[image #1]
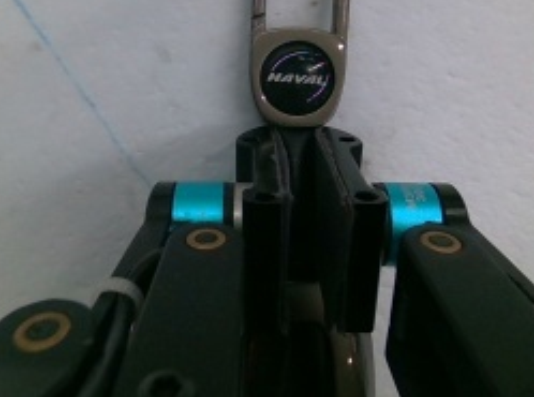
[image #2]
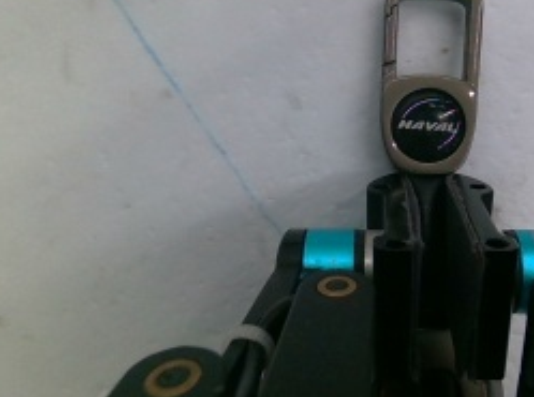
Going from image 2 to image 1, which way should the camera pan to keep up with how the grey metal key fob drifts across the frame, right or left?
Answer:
left
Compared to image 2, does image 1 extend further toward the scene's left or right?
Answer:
right
